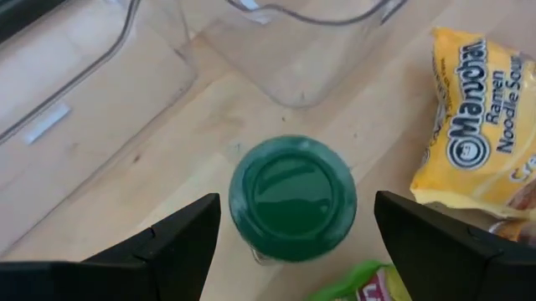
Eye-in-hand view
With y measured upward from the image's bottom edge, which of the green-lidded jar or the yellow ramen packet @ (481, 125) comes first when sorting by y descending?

The yellow ramen packet

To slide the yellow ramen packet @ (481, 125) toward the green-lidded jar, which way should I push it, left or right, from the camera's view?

Left

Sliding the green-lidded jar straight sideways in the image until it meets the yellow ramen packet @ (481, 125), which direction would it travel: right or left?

Right

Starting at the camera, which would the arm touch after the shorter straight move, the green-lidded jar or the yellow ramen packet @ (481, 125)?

The green-lidded jar

